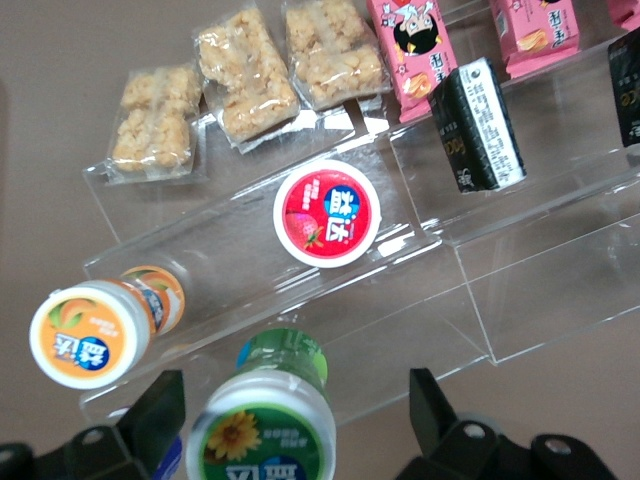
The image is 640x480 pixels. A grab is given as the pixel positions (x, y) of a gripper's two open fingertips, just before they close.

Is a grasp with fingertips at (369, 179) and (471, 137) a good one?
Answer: No

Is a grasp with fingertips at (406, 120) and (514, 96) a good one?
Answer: Yes

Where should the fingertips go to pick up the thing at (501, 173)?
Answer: [[419, 156], [519, 109]]

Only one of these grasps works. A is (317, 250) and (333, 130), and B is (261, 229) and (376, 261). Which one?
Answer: B

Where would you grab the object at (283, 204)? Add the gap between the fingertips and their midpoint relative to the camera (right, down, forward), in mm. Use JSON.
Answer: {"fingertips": [[299, 153], [354, 273]], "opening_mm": 77, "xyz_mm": [2, -15, 224]}

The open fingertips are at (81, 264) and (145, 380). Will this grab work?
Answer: Yes

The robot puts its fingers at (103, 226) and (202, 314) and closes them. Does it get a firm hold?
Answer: No

